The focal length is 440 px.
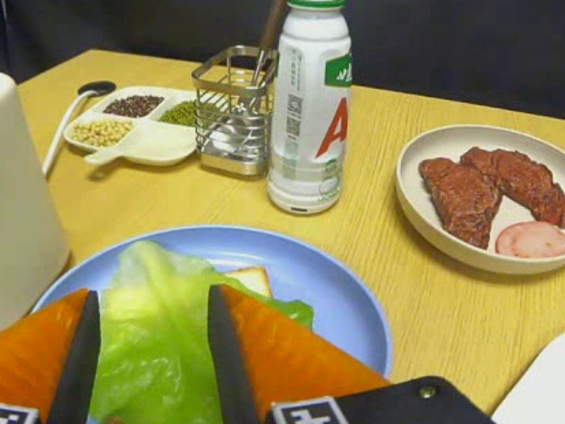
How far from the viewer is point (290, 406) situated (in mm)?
84

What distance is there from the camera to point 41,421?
7.3 cm

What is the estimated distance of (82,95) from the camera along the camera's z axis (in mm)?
512

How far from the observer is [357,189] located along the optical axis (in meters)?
0.417

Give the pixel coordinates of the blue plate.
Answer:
(345, 300)

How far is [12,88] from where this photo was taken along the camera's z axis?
0.648 feet

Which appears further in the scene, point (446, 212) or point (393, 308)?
point (446, 212)

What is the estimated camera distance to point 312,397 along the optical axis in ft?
0.314

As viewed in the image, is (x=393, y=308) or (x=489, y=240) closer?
(x=393, y=308)

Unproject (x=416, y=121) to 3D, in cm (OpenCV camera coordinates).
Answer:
(17.1, -11.7, 52.3)

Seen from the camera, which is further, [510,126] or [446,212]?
[510,126]

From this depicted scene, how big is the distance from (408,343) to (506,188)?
0.207 m

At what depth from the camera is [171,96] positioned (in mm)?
511

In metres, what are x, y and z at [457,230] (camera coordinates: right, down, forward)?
(0.141, 0.024, 0.333)

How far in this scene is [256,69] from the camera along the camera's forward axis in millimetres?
407

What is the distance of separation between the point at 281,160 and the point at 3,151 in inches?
8.45

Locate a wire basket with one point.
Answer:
[233,122]

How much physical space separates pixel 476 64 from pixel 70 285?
1.988 feet

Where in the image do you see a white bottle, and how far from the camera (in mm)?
(308, 101), 311 mm

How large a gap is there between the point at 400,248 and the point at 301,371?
258mm
